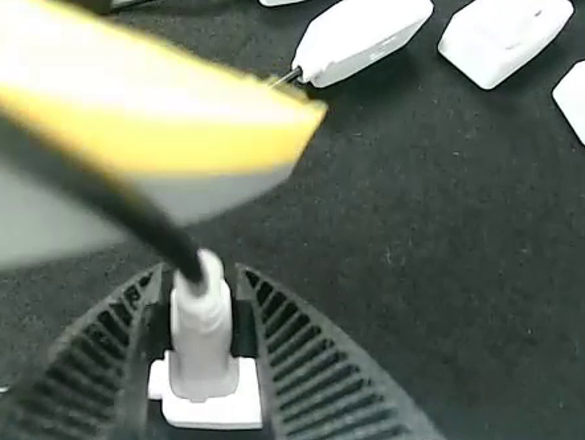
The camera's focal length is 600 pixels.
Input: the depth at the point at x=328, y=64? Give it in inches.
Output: Its depth is about 8.8 in.
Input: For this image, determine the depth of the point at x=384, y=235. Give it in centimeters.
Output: About 21.9 cm.
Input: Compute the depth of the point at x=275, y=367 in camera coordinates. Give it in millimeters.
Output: It's roughly 101 mm from the lens.
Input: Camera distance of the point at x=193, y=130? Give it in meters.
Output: Estimated at 0.068 m.
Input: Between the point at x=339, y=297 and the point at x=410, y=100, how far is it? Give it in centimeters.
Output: Looks like 8.8 cm.
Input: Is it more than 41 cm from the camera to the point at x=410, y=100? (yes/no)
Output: No.
